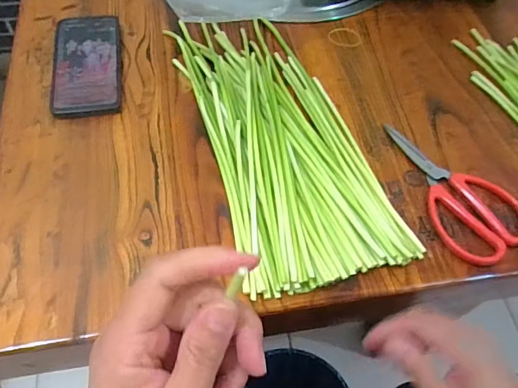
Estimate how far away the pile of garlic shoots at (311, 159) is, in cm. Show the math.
Opposite edges: (256, 21), (338, 280)
Physical size parallel to the image plane ≈ 30.5 cm
Apparent size = sqrt((338 - 256)^2 + (280 - 21)^2) = 272 px
Focal length ≈ 450 px
Distance = focal length * physical size / apparent size = 450 * 30.5 / 272 = 50.5 cm
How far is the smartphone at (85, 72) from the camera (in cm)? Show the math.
Opposite edges: (84, 16), (84, 115)
Physical size parallel to the image plane ≈ 11.9 cm
Apparent size = 115 - 16 = 99 px
Distance = focal length * physical size / apparent size = 450 * 11.9 / 99 = 54.1 cm
